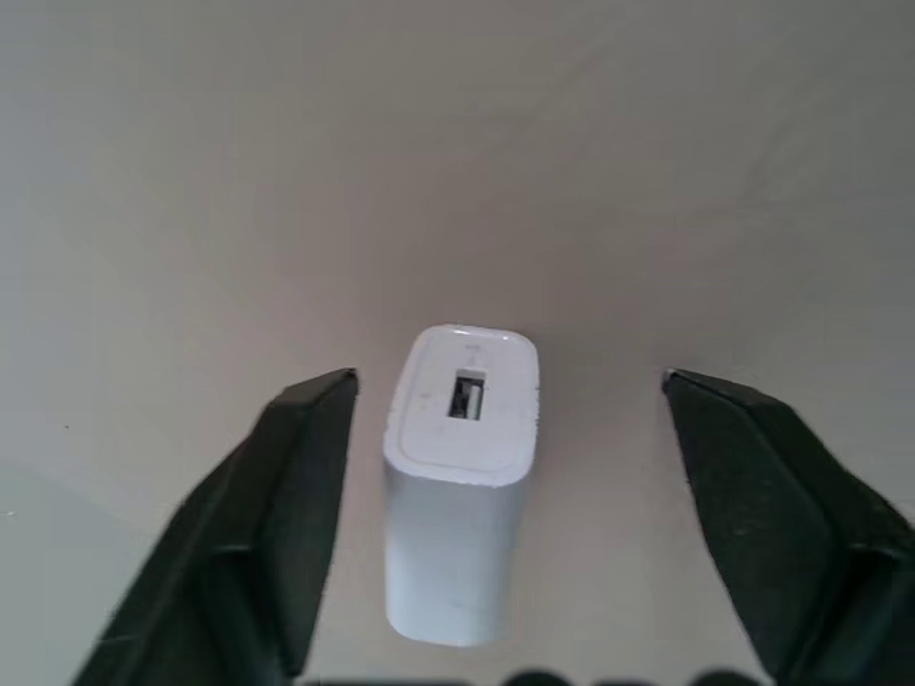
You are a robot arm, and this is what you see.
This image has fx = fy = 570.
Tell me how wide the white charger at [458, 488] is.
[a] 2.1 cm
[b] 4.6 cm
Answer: a
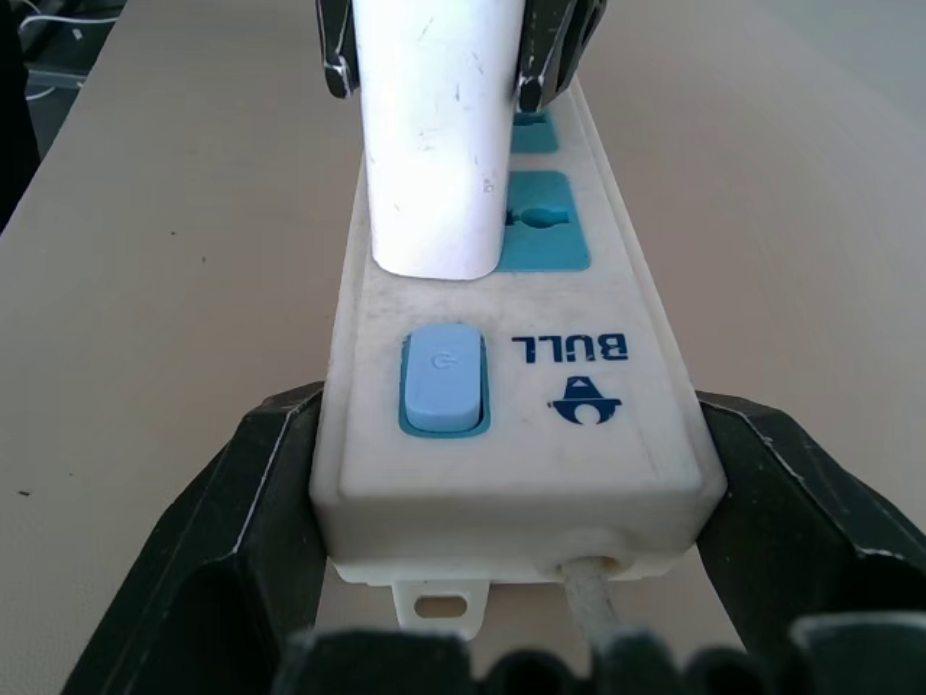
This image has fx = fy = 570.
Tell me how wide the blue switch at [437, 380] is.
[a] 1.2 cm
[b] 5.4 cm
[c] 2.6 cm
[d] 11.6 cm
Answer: a
